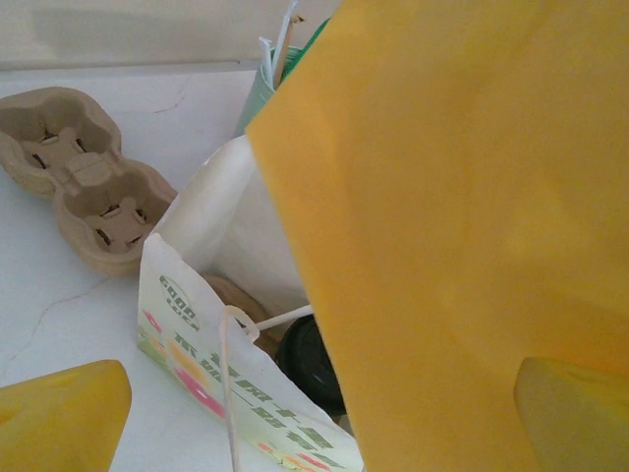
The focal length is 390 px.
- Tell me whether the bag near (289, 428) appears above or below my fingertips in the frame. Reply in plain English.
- In the frame, the bag near (289, 428) is below the fingertips.
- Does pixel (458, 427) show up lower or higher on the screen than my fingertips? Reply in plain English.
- In the image, pixel (458, 427) appears lower than the fingertips.
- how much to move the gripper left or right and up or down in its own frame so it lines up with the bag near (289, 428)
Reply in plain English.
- Aligning the claw with the bag near (289, 428) in gripper coordinates takes 1.8 cm to the left and 13.6 cm down.
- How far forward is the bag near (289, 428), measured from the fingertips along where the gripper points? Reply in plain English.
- Counting only the direction the gripper points, the bag near (289, 428) is ahead of the jaw tips by 9.1 cm.
